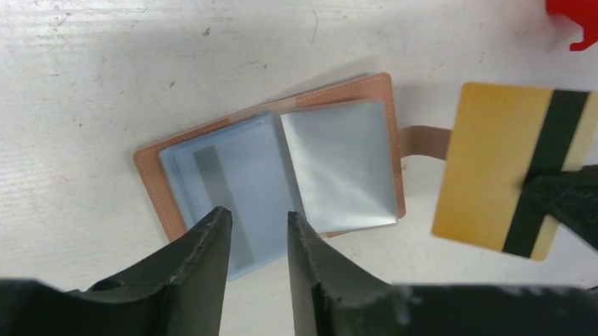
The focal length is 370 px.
With respect to the fingers, the yellow-and-dark card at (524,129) is located on the right.
The gripper's remaining advance to be level with the yellow-and-dark card is 4.2 cm.
